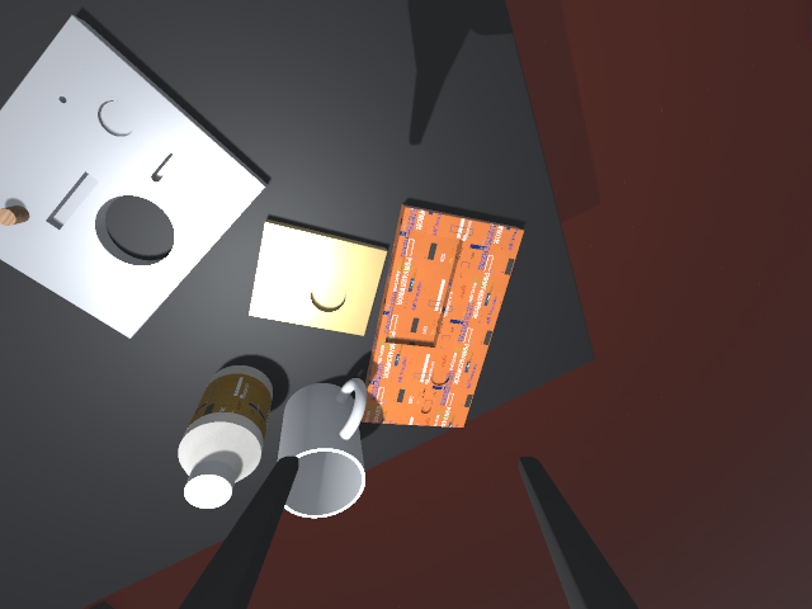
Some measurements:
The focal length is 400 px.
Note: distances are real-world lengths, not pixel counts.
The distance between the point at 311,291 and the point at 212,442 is 5 inches.
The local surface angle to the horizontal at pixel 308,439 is 90°.
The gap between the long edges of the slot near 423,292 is 2 inches.
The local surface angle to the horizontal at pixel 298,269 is 0°.
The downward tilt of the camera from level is 66°.
